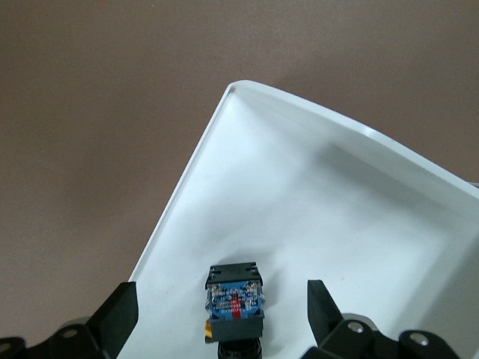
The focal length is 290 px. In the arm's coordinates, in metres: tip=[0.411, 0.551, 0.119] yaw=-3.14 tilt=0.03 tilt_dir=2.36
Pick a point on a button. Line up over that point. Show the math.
Button: at (235, 298)
Spot straight below the gripper: (223, 268)
Error right in the picture ≈ 0.007 m
Error up in the picture ≈ -0.014 m
Picture right, in the arm's axes = (cos(yaw), sin(yaw)) = (cos(-3.14), sin(-3.14)) = (-1.000, -0.002)
Picture up, in the arm's axes = (-sin(yaw), cos(yaw)) = (0.002, -1.000)
Move = error right * picture right + error up * picture up = 0.007 * (-1.000, -0.002) + (-0.014) * (0.002, -1.000) = (-0.007, 0.014) m
Goal = tip + move = (0.411, 0.551) + (-0.007, 0.014) = (0.404, 0.565) m
Length of the move = sqrt((-0.007)^2 + 0.014^2) = 0.016 m
Lined up already (within 0.02 m)? 0.016 < 0.02, so yes
